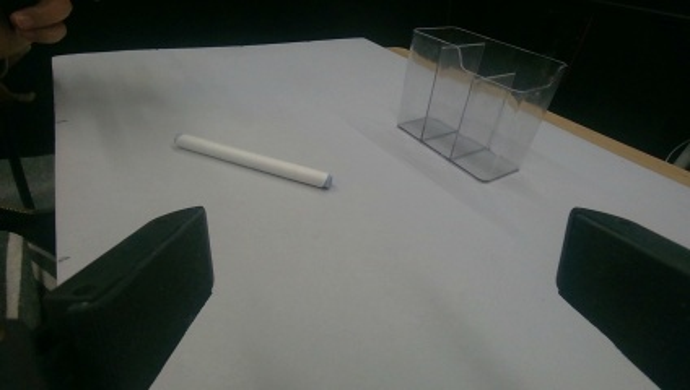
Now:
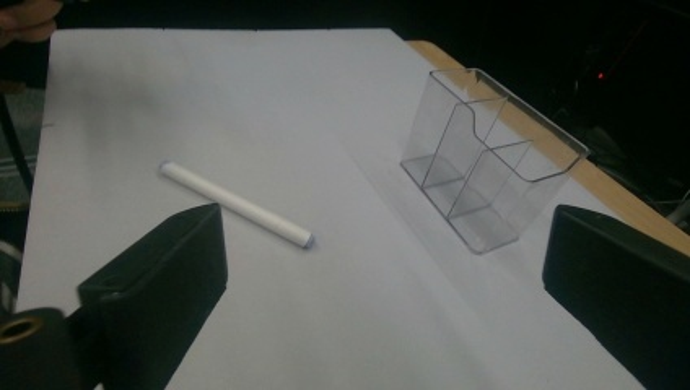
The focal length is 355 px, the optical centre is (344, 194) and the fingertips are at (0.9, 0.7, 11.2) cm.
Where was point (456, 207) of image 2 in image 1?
[455, 150]
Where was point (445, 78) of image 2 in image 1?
[426, 34]
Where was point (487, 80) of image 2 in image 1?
[463, 33]
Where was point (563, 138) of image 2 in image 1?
[542, 61]
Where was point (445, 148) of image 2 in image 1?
[434, 110]
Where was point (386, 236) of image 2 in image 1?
[397, 177]
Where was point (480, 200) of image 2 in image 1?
[476, 145]
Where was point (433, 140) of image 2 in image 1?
[422, 105]
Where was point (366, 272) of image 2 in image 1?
[385, 202]
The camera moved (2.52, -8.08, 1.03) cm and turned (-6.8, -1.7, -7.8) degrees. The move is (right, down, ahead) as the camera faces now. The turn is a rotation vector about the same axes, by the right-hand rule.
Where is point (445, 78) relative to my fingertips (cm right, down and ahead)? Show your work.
In image 1: (426, 34)
Lens distortion: small
With the camera's turn undone = (426, 34) rotated by (6.8, 1.7, 7.8) degrees = (468, -7)
Shift in y = -7 − 78 = -85 px
Pixels from centre = -7 − 194 = -201 px
Depth = (focal length × move down − pixels from centre × move ahead) ÷ shift = (355 × (-8.08) − (-201) × 1.03) ÷ (-85) = (-2868.4 − (-207.03)) ÷ (-85) = -2661.37 ÷ (-85) = 31.3 cm
Right of the camera = (x − centre x) × depth ÷ focal length = (445 − 344) × 31.3 ÷ 355 = 8.9 cm
Down from the camera = (y − centre y) × depth ÷ focal length = (78 − 194) × 31.3 ÷ 355 = -10.2 cm
From the fingertips = (right, down, depth) − fingertips = (8.9, -10.2, 31.3) − (0.9, 0.7, 11.2) = (8.0, -10.9, 20.1) cm
Is that point where the fingertips would close? no
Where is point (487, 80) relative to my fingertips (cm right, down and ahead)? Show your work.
In image 1: (463, 33)
Lens distortion: small
With the camera's turn undone = (463, 33) rotated by (6.8, 1.7, 7.8) degrees = (508, -3)
Shift in y = -3 − 80 = -83 px
Pixels from centre = -3 − 194 = -197 px
Depth = (focal length × move down − pixels from centre × move ahead) ÷ shift = (355 × (-8.08) − (-197) × 1.03) ÷ (-83) = (-2868.4 − (-202.91)) ÷ (-83) = -2665.49 ÷ (-83) = 32.1 cm
Right of the camera ≈ 13.1 cm
Down from the camera ≈ -10.5 cm
From the fingertips = (right, down, depth) − fingertips = (13.1, -10.5, 32.1) − (0.9, 0.7, 11.2) = (12.2, -11.2, 20.9) cm
Is that point where the fingertips would close? no
